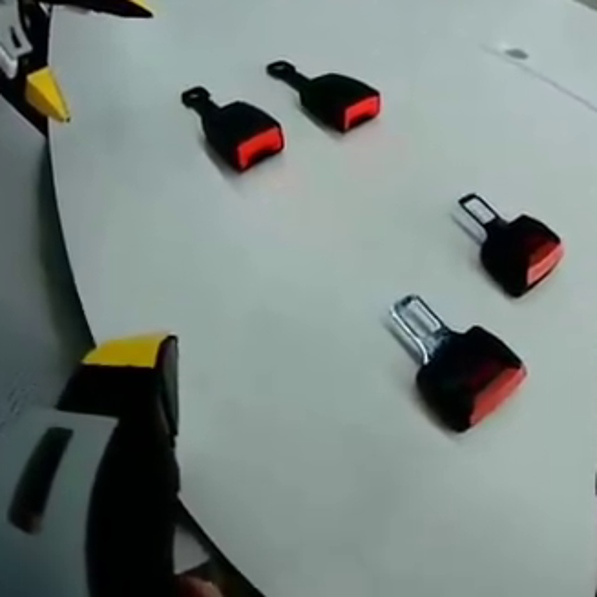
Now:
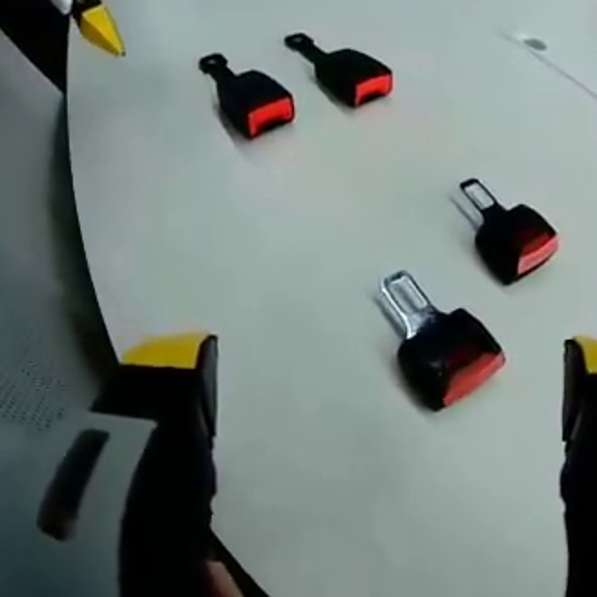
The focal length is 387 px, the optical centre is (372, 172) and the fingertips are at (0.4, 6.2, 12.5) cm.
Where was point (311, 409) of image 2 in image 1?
[330, 441]
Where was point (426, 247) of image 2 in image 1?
[430, 267]
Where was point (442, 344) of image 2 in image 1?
[463, 364]
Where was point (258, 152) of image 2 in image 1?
[249, 184]
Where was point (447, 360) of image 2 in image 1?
[470, 379]
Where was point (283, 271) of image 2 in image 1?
[286, 302]
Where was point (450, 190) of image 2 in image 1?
[449, 208]
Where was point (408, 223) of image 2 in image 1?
[409, 245]
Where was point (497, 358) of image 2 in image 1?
[519, 372]
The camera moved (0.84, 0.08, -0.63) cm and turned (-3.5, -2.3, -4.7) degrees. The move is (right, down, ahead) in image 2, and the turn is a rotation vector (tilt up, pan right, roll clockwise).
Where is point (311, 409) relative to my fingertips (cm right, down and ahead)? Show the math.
Match in image 1: (330, 441)
Lens distortion: too large to triangulate
Depth ≈ 18.4 cm
Right of the camera ≈ -3.4 cm
Down from the camera ≈ 13.2 cm
From the fingertips = (right, down, depth) - fingertips = (-3.4, 13.2, 18.4) - (0.4, 6.2, 12.5) = (-3.8, 7.0, 5.9) cm
Would closing now pinch that exact spot? no
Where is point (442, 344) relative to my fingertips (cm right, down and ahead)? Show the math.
Match in image 1: (463, 364)
Lens distortion: too large to triangulate
Depth ≈ 19.4 cm
Right of the camera ≈ 3.8 cm
Down from the camera ≈ 9.3 cm
From the fingertips = (right, down, depth) - fingertips = (3.8, 9.3, 19.4) - (0.4, 6.2, 12.5) = (3.4, 3.1, 6.9) cm
Would closing now pinch that exact spot? no
